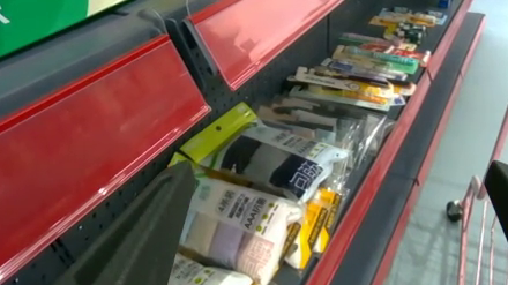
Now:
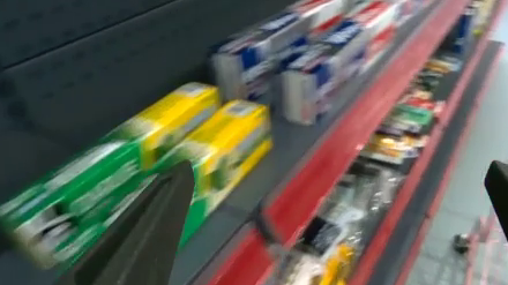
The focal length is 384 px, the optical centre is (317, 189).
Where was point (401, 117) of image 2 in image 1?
[386, 66]
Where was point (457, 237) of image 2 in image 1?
[449, 204]
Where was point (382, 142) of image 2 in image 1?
[367, 89]
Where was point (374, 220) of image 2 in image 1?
[360, 170]
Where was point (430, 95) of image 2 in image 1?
[415, 47]
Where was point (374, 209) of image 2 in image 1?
[360, 155]
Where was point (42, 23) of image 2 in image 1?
out of view
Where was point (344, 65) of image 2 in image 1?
out of view
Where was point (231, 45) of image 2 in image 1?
out of view
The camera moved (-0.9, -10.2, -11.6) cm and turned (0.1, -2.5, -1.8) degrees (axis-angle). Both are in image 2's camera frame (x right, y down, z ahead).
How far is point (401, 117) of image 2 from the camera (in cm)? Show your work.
Same point in image 1: (386, 66)
Lens distortion: small
Without the rotation = (386, 66) rotated by (-0.1, 2.5, 1.8) degrees = (407, 68)
Shift in y = 68 - 117 = -49 px
Pixels from centre = 68 - 189 = -121 px
Depth = (focal length × move down - pixels from centre × move ahead) / shift = (384 × (-10.2) - (-121) × (-11.6)) / (-49) = (-3916.8 - 1403.6) / (-49) = -5320.4 / (-49) = 108.6 cm
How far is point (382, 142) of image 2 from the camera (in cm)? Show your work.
Same point in image 1: (367, 89)
Lens distortion: small
Without the rotation = (367, 89) rotated by (-0.1, 2.5, 1.8) degrees = (387, 91)
Shift in y = 91 - 142 = -51 px
Pixels from centre = 91 - 189 = -98 px
Depth = (focal length × move down - pixels from centre × move ahead) / shift = (384 × (-10.2) - (-98) × (-11.6)) / (-51) = (-3916.8 - 1136.8) / (-51) = -5053.6 / (-51) = 99.1 cm
